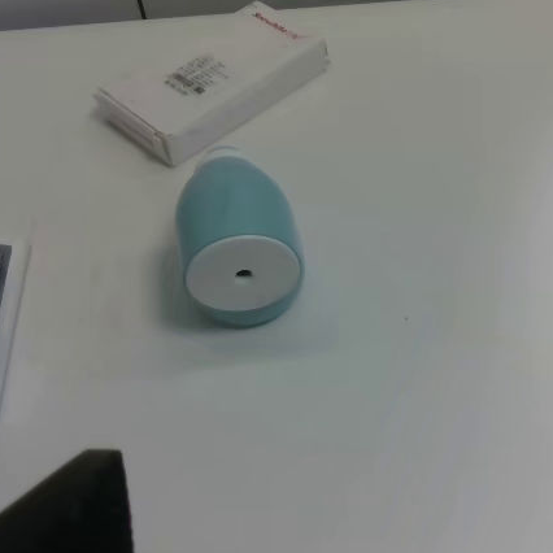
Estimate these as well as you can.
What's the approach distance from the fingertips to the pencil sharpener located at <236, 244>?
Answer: ~269 millimetres.
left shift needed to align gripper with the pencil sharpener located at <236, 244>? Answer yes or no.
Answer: Yes.
